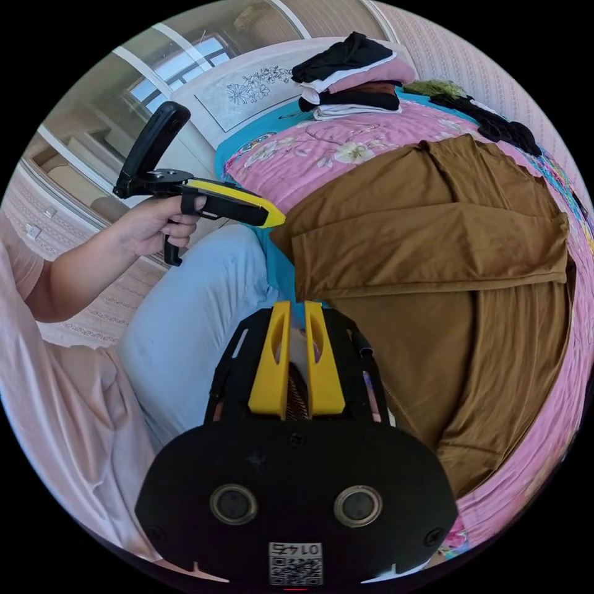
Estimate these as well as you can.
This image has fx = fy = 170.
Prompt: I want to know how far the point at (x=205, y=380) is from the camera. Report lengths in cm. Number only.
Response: 19.4

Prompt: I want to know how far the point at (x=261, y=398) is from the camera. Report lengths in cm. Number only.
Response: 6.1

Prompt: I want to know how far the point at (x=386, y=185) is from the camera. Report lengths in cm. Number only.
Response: 17.3

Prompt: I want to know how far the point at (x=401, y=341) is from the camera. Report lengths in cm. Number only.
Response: 13.4

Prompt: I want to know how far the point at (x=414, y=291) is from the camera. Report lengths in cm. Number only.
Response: 13.6

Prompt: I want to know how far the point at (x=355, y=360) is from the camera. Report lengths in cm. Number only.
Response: 7.5

